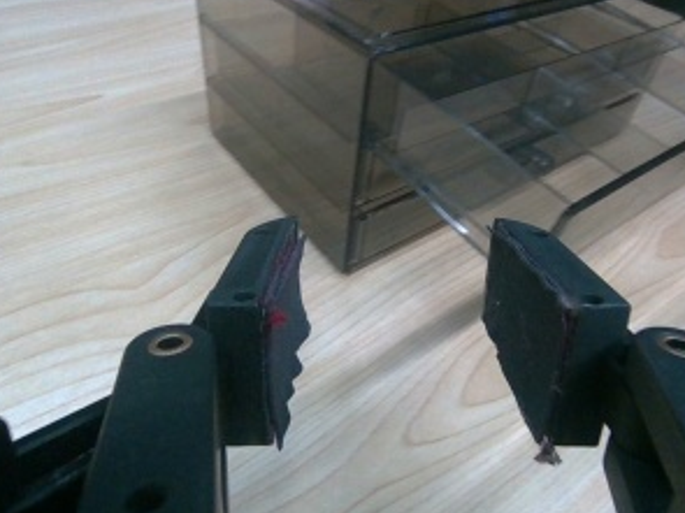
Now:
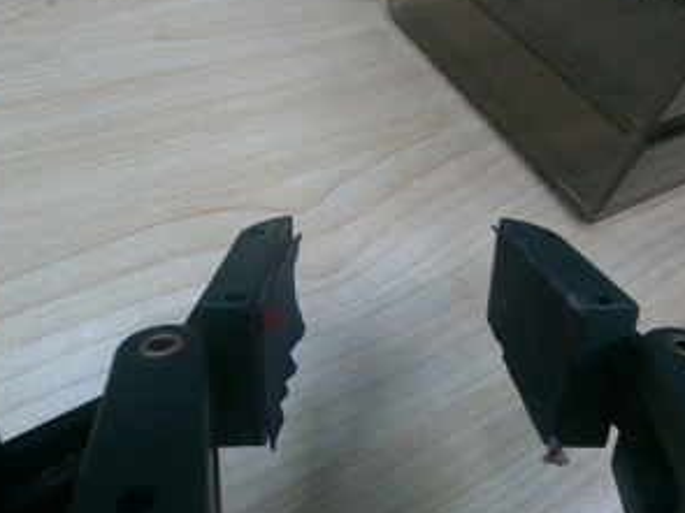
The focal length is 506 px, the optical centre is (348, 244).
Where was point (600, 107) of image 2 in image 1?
[329, 197]
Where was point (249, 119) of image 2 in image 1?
[97, 222]
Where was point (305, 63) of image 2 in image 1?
[144, 176]
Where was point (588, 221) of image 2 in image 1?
[347, 273]
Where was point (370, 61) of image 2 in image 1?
[196, 170]
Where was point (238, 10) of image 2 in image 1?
[91, 137]
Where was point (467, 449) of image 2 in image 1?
hidden
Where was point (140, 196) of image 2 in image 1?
[5, 289]
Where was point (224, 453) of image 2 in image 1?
hidden
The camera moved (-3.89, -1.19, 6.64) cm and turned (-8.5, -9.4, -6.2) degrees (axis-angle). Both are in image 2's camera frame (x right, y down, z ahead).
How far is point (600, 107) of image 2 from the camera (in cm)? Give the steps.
Match in image 1: (329, 197)
Lens distortion: small
With the camera's turn undone = (329, 197) rotated by (8.5, 9.4, 6.2) degrees = (423, 122)
Shift in x = 423 − 600 = -177 px
Pixels from centre = 423 − 348 = 75 px
Depth = (focal length × move right − pixels from centre × move ahead) ÷ shift = (506 × (-3.89) − 75 × 6.64) ÷ (-177) = (-1968.34 − 498) ÷ (-177) = -2466.34 ÷ (-177) = 13.9 cm
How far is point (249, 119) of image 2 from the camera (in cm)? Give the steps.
Match in image 1: (97, 222)
Lens distortion: small
With the camera's turn undone = (97, 222) rotated by (8.5, 9.4, 6.2) degrees = (197, 128)
Shift in x = 197 − 249 = -52 px
Pixels from centre = 197 − 348 = -151 px
Depth = (focal length × move right − pixels from centre × move ahead) ÷ shift = (506 × (-3.89) − (-151) × 6.64) ÷ (-52) = (-1968.34 − (-1002.64)) ÷ (-52) = -965.7 ÷ (-52) = 18.6 cm
